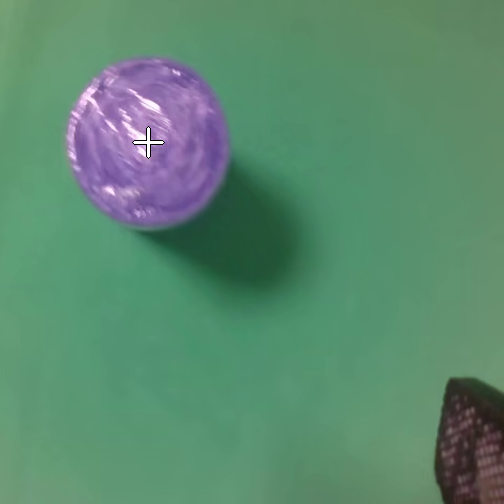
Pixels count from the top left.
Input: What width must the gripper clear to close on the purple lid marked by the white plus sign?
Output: 2.4 inches
